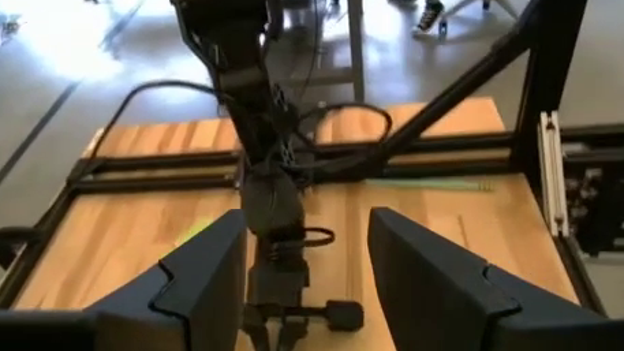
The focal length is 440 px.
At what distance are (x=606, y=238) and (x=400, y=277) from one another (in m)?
0.773

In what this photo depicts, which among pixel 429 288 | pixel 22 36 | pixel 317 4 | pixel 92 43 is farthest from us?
pixel 22 36

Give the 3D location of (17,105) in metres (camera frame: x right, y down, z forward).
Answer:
(-1.944, -0.456, 2.708)

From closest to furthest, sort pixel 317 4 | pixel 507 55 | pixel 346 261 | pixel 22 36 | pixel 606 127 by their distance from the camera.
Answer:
pixel 507 55 < pixel 346 261 < pixel 606 127 < pixel 317 4 < pixel 22 36

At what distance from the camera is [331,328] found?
1.586ft

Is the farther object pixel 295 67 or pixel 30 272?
pixel 295 67

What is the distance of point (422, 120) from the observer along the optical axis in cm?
60.0

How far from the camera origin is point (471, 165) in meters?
0.665

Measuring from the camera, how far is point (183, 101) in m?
2.443

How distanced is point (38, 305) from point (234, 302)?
64.0 cm

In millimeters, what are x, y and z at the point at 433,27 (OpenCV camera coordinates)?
(726, -892, 2698)

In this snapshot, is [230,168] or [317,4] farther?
[317,4]

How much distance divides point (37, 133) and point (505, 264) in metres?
2.666

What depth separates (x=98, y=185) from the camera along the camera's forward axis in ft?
2.424

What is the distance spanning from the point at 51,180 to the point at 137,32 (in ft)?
5.391

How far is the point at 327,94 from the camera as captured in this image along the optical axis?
223.1 cm

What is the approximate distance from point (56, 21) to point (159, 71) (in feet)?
5.712

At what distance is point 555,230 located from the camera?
580mm

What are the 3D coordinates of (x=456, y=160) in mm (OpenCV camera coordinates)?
(212, -23, 678)

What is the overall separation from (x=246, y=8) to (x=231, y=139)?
44.3 centimetres

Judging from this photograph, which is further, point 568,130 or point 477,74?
point 568,130

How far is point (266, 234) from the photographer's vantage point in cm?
46.8

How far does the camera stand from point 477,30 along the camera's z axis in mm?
2603
